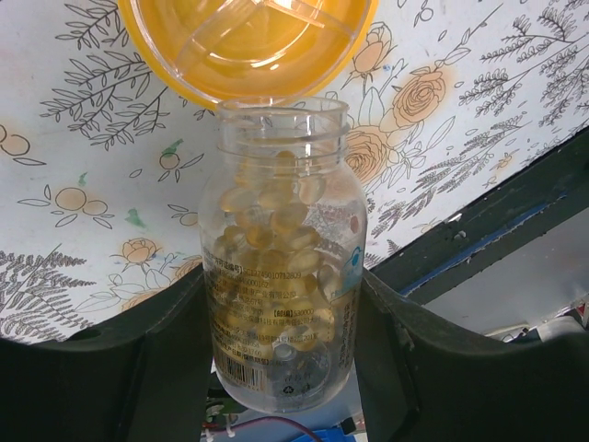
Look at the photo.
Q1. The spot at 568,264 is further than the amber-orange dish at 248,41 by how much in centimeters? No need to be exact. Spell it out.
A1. Thirty-two centimetres.

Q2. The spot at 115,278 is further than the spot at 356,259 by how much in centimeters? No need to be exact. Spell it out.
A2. Eight centimetres.

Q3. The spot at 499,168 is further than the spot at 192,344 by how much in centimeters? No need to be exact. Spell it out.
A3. Twelve centimetres.

